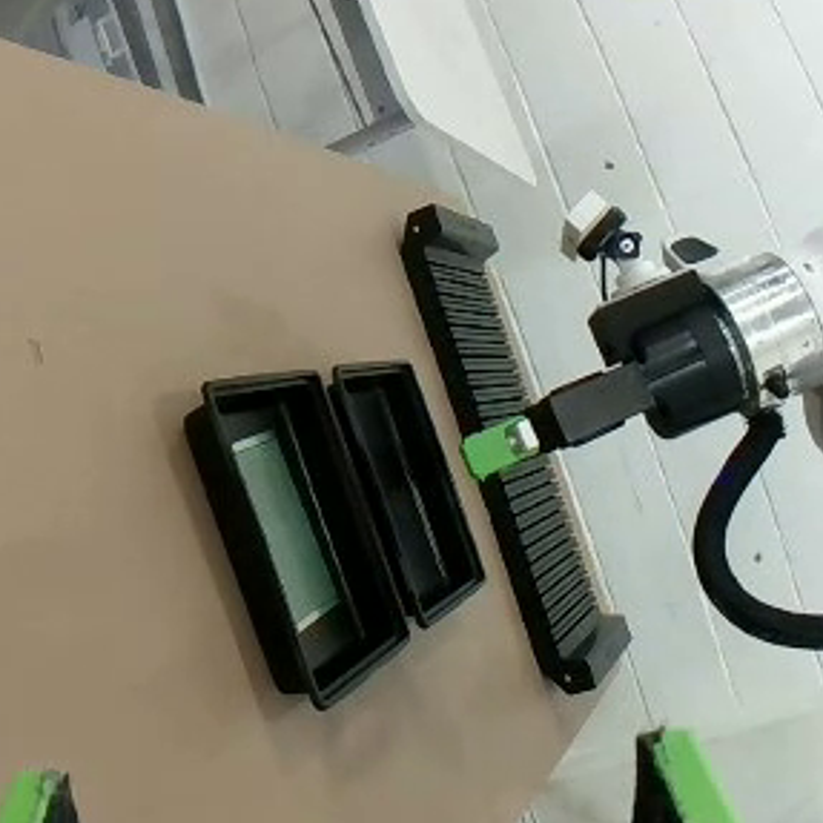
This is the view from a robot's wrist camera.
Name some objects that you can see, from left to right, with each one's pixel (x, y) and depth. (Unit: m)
1. black plastic box: [291, 511], 0.639 m
2. black plastic box: [400, 460], 0.800 m
3. black slotted rack: [445, 253], 1.007 m

